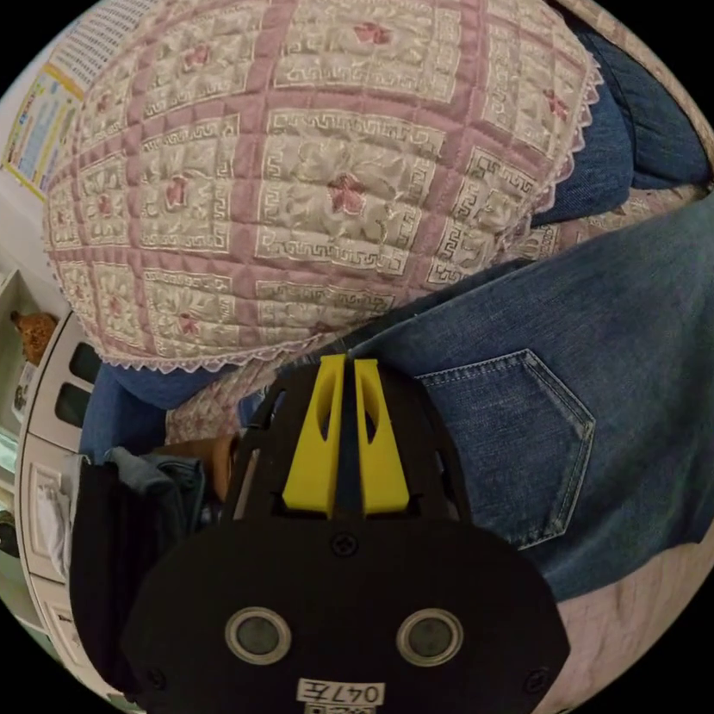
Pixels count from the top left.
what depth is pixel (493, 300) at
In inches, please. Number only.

10.3

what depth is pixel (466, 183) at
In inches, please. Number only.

8.0

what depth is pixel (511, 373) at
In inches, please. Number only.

8.9

